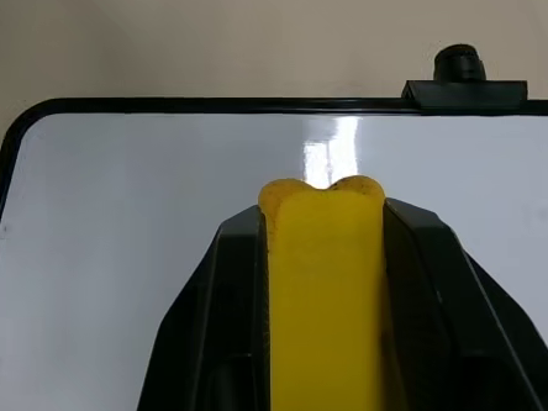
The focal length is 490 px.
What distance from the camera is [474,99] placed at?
12.9 cm

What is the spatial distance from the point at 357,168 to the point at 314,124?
17 millimetres

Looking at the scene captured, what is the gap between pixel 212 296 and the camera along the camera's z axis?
7.1 cm

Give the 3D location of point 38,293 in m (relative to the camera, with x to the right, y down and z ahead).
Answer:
(-0.052, 0.019, 0.109)

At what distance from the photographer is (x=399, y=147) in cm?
12.6

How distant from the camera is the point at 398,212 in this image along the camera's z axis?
92mm

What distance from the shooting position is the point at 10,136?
0.124 m

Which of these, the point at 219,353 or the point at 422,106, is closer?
the point at 219,353

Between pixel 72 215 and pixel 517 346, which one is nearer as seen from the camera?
pixel 517 346

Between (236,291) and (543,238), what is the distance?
83 millimetres

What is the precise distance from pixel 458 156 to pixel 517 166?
15 millimetres

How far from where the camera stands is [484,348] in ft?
0.206

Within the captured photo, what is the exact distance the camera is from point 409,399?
0.080m

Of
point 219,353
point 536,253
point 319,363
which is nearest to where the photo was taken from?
point 219,353

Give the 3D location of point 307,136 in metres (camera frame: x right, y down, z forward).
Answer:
(0.009, -0.018, 0.127)

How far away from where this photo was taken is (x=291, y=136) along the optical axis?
12.7 cm

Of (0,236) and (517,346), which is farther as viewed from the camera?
(0,236)

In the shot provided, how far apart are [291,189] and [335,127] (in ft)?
0.119

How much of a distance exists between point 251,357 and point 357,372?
30 millimetres

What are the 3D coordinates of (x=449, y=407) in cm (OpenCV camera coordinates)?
(2.4, 2.8, 6.8)

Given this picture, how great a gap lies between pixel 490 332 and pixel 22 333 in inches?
3.67

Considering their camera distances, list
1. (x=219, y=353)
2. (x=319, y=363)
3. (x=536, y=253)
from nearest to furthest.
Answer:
(x=219, y=353)
(x=319, y=363)
(x=536, y=253)

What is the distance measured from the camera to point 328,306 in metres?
0.089
